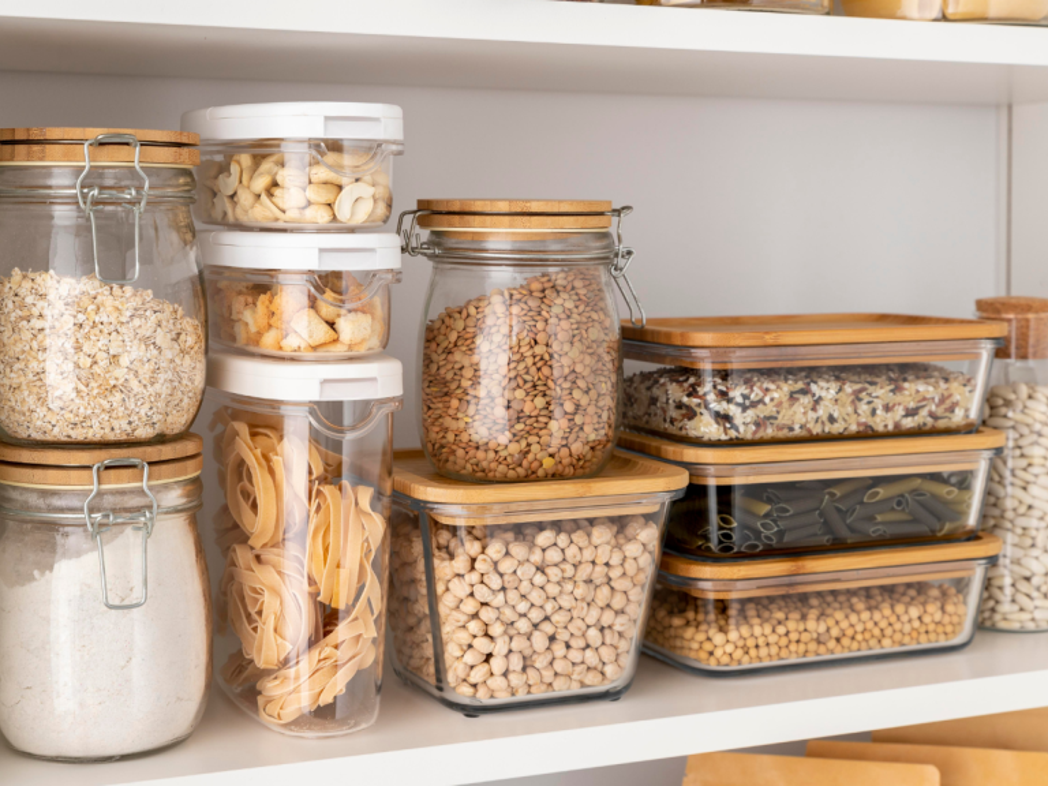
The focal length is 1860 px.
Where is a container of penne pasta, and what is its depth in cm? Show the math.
Pixel: (823, 493)
Endpoints: (673, 504), (985, 482)
Apparent size = sqrt((985 - 673)**2 + (504 - 482)**2) = 313 px
Real size ~ 18.0 cm
Depth = focal length * real size / apparent size = 1860 * 18.0 / 313 = 107.0 cm
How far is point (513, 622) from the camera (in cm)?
98.2
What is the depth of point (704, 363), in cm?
104.7
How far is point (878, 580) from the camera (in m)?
1.079
